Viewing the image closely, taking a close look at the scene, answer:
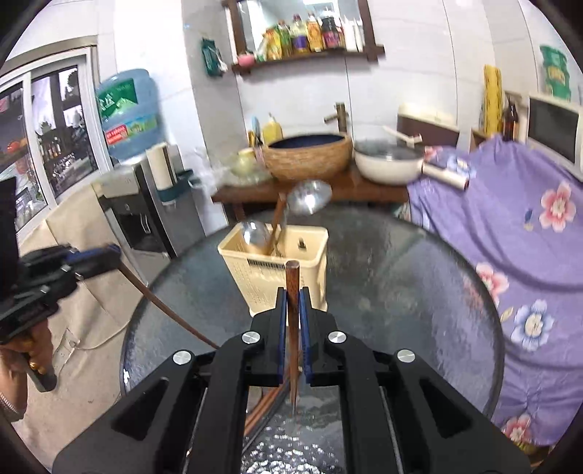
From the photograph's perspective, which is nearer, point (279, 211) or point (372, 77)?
point (279, 211)

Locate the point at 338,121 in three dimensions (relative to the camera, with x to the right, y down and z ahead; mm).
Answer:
(232, -553, 978)

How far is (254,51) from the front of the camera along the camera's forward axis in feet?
2.940

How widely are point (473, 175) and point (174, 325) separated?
0.969 metres

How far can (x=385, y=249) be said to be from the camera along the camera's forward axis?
490 mm

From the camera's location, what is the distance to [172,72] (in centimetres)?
67.5

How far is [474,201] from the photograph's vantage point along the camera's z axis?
541 millimetres

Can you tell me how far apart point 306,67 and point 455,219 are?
0.978m

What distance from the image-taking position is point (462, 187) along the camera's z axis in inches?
21.87

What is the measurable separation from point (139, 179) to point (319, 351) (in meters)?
0.905

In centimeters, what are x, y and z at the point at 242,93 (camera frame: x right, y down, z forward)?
(-27.0, -79.5, 105.5)

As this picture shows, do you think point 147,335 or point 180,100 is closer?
point 147,335

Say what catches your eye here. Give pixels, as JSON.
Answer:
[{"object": "chopstick", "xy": [292, 328]}]

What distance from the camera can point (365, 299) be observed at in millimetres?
388

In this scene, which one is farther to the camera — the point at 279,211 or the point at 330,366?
the point at 279,211

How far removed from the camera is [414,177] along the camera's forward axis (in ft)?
2.307

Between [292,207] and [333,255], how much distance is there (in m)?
0.234

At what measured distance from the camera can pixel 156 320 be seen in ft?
1.308
